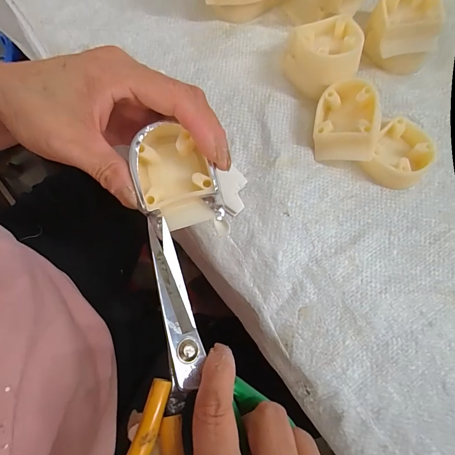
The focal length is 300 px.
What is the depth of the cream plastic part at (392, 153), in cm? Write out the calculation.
Endpoints: (418, 126), (378, 184)
Actual span ≈ 5.7 cm
Span in pixels = √((418 − 378)² + (184 − 126)²) = 70 px
Depth = focal length × actual span ÷ span in pixels = 300 × 5.7 ÷ 70 = 24.4 cm
